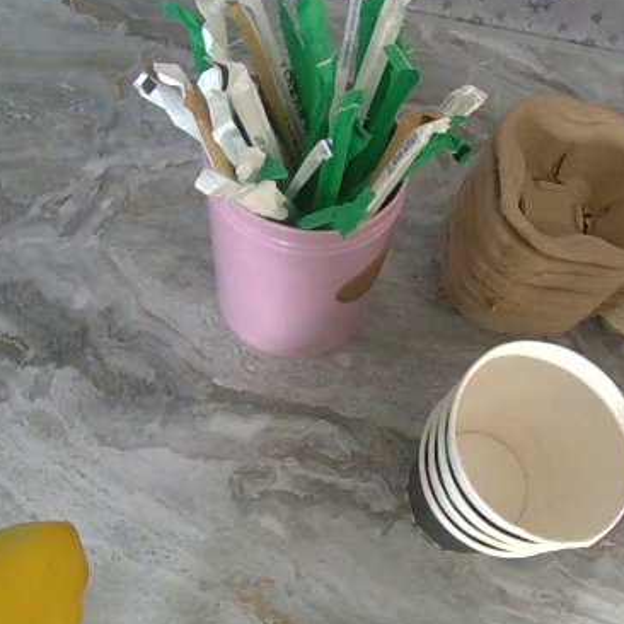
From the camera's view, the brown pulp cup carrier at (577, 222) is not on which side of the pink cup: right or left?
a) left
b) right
a

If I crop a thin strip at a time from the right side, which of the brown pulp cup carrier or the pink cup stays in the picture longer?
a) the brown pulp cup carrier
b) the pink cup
b

